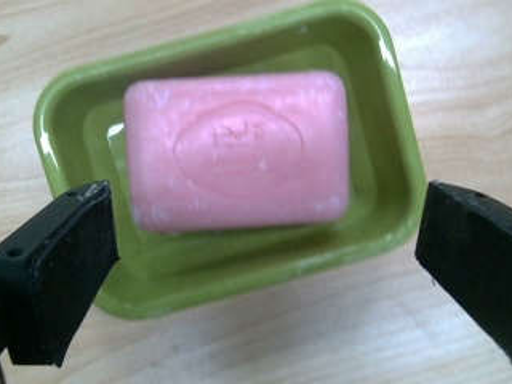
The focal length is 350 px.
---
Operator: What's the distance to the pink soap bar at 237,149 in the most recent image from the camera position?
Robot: 4.4 inches
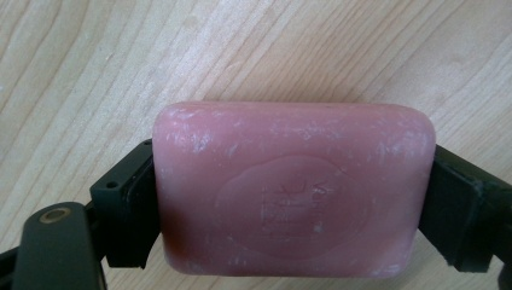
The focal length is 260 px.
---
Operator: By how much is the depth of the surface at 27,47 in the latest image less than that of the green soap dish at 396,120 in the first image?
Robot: 1.1 inches
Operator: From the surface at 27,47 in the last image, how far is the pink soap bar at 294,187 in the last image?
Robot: 4.3 inches
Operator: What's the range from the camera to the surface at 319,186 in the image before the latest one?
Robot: 4.5 inches
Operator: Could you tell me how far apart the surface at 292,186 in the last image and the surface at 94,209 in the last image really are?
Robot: 2.0 inches
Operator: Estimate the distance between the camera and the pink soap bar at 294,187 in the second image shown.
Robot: 2.8 inches
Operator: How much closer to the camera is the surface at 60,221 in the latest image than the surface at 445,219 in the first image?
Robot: 1.0 inches
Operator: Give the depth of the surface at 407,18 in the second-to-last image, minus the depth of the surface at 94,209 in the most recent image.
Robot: 3.7 inches
